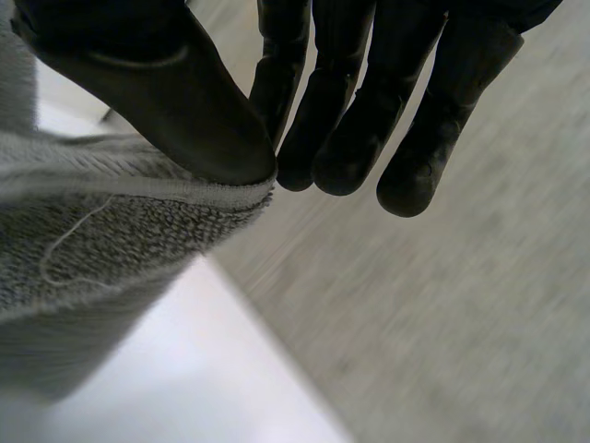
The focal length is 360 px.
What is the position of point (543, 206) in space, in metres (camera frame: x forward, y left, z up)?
(0.504, -0.352, 0.017)

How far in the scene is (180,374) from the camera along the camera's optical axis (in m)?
0.45

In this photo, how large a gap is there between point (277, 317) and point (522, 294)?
38.3 centimetres

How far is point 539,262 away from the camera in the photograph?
49.9 centimetres

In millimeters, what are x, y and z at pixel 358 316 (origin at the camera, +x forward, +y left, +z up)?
(593, -108, -159)

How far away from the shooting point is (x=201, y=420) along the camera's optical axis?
0.42 meters

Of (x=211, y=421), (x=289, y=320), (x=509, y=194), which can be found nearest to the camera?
(x=211, y=421)

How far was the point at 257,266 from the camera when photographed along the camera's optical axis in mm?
678

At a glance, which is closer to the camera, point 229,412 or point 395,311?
point 229,412

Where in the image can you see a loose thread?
(68, 234)

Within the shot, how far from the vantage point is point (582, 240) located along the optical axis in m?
0.48

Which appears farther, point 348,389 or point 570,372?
point 348,389

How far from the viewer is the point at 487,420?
0.51 meters

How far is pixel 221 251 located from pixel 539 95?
0.58 meters

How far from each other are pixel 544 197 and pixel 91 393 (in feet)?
1.98

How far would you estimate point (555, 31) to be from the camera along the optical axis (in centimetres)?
51.9

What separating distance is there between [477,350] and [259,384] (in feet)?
1.05

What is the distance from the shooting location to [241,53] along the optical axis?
0.74 meters
